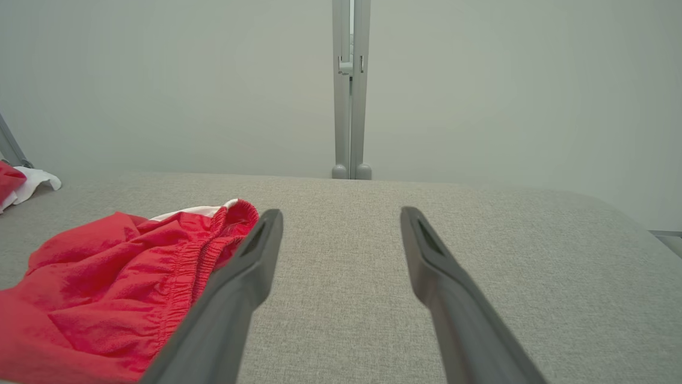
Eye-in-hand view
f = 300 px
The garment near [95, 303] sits 0.191 meters from the camera.
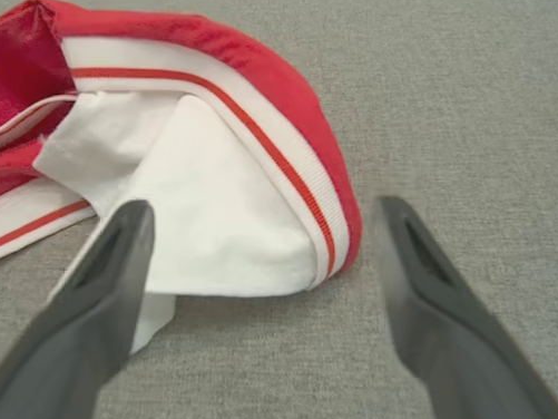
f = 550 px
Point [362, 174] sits 0.225 meters from the camera.
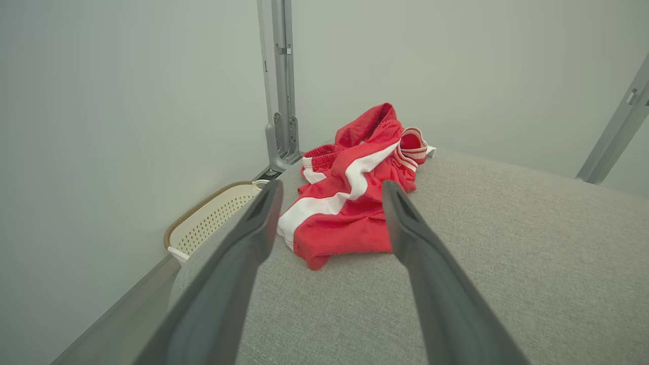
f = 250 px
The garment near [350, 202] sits 0.286 meters from the camera.
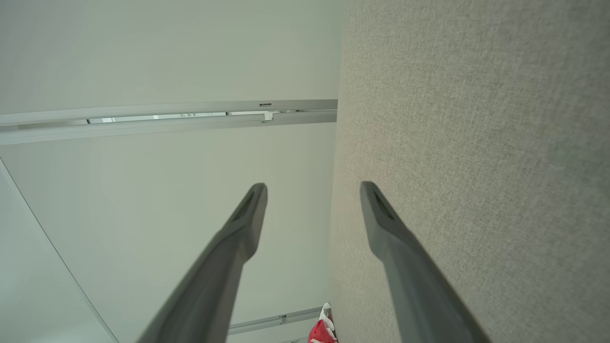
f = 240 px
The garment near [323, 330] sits 0.557 meters from the camera.
